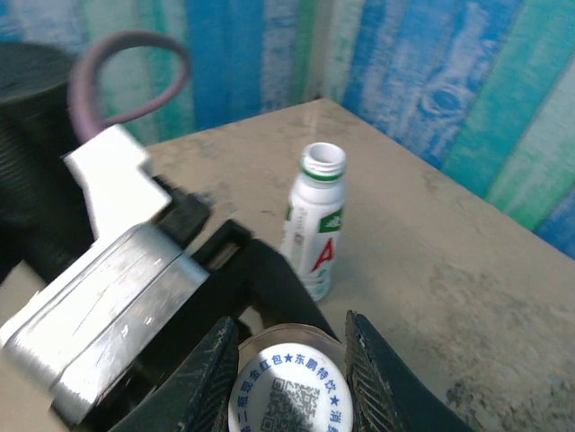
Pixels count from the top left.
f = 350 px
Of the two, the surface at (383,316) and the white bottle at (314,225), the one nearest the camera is the white bottle at (314,225).
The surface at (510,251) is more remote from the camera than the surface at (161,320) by 44 centimeters.
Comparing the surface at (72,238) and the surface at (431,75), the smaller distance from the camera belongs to the surface at (72,238).
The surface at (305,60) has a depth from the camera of 81 centimeters.
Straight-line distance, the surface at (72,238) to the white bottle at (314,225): 21 centimeters.
